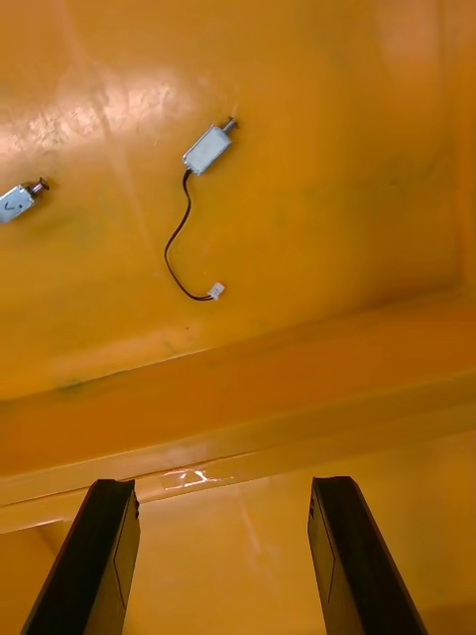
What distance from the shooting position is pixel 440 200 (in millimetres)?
188

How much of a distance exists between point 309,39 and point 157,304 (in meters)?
0.141

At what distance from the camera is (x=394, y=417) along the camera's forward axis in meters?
0.157

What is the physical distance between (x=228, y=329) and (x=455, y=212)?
128mm

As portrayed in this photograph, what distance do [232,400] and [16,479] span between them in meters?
0.103

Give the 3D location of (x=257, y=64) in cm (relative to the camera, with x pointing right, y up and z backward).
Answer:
(1.3, 10.5, -16.8)

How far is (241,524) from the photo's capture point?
269 mm

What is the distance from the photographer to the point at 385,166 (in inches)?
7.18

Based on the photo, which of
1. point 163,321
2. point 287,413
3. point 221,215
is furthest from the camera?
point 163,321

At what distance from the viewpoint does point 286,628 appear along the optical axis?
0.311 metres

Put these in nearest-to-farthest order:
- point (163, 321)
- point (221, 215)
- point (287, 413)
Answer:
point (287, 413) < point (221, 215) < point (163, 321)

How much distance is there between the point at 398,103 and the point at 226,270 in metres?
0.109

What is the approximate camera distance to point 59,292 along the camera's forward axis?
20.8cm

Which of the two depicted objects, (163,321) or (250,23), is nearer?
(250,23)

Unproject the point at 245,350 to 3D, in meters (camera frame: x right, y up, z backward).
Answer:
(0.009, -0.023, -0.212)

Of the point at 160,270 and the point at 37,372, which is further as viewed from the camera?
the point at 37,372

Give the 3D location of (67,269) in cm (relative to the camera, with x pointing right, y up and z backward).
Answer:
(-8.4, 2.0, -20.3)

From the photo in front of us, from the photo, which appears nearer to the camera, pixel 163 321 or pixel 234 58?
pixel 234 58

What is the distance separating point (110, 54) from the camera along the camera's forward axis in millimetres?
167

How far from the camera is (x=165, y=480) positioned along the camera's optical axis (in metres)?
0.171

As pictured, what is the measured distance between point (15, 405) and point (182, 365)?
0.107 meters

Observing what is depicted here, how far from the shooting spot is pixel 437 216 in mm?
191

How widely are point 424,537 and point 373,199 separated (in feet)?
0.786
